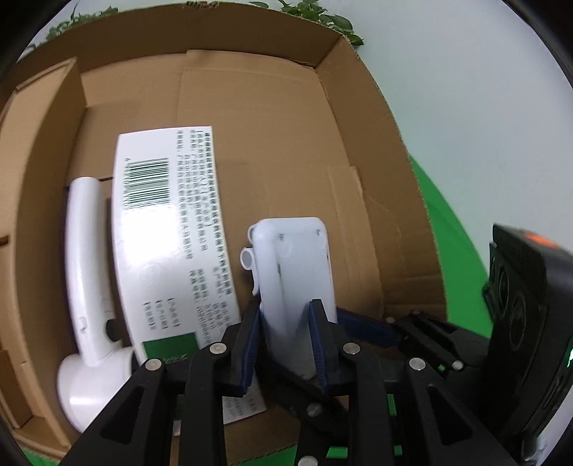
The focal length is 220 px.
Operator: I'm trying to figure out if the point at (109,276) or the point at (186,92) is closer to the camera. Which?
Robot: The point at (109,276)
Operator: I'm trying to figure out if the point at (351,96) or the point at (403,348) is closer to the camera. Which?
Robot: The point at (403,348)
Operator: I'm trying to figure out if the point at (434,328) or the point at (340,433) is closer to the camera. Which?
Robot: The point at (340,433)
